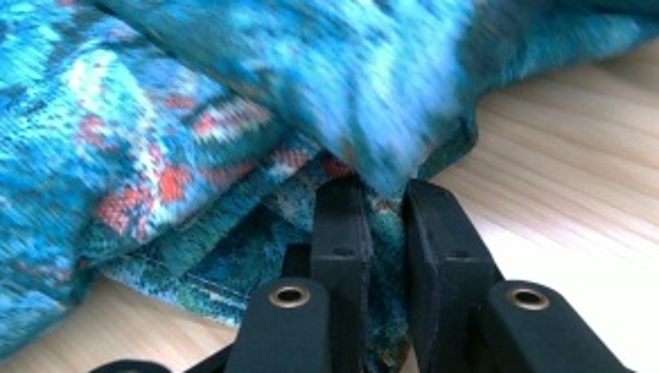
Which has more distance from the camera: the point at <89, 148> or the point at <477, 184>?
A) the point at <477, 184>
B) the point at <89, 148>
A)
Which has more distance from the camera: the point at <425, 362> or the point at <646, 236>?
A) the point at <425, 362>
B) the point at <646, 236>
B)
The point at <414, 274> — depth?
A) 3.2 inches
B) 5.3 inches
A)
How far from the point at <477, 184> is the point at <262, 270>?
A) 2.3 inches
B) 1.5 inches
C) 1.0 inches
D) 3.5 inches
A)
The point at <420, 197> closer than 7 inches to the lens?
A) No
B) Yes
B)
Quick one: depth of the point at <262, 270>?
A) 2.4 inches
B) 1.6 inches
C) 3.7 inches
C)
